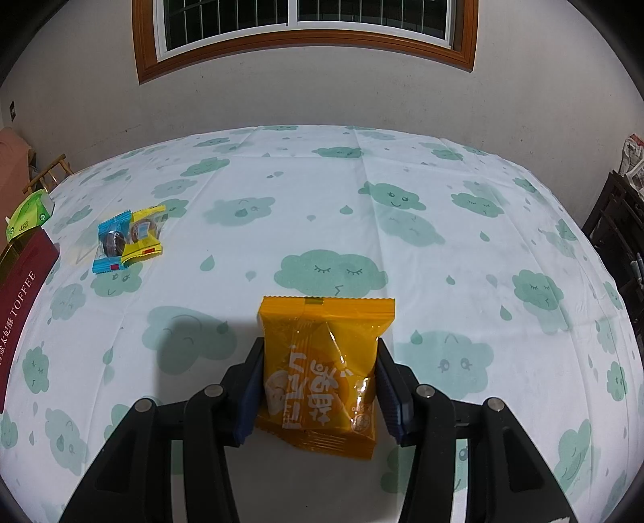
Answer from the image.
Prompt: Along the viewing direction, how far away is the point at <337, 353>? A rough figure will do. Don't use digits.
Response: Ten centimetres.

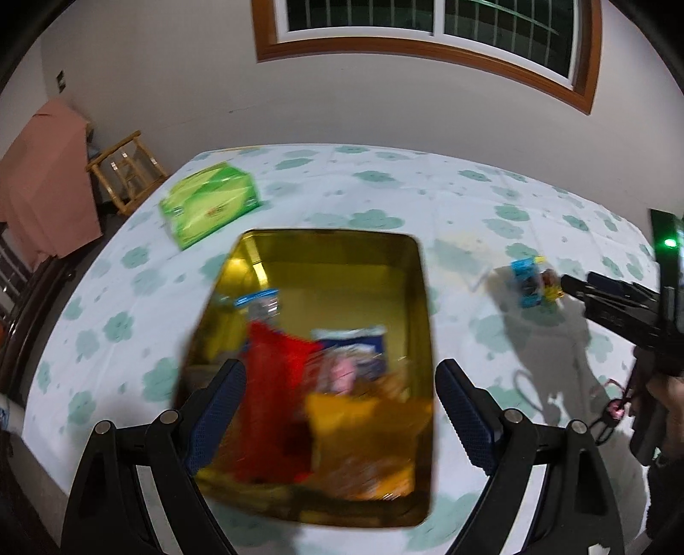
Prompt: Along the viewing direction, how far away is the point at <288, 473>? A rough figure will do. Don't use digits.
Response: Fourteen centimetres.

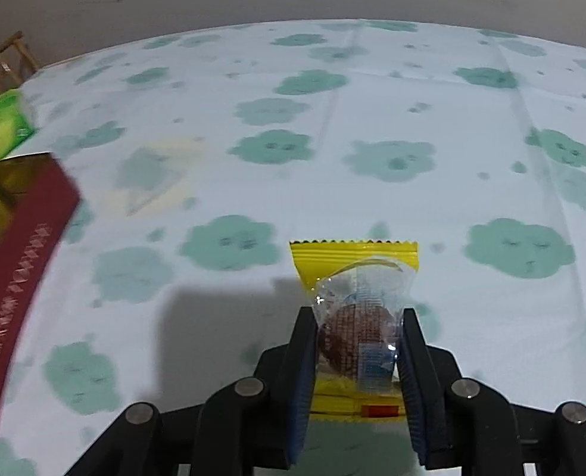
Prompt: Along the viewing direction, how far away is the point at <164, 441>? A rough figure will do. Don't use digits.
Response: Seven centimetres.

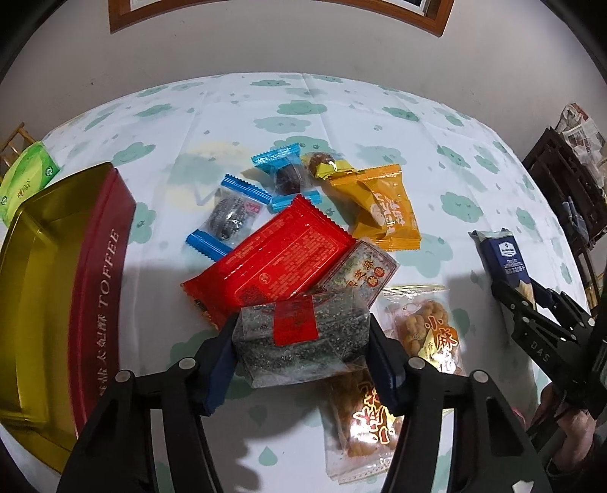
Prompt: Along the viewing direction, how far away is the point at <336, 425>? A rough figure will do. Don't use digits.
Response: Twelve centimetres.

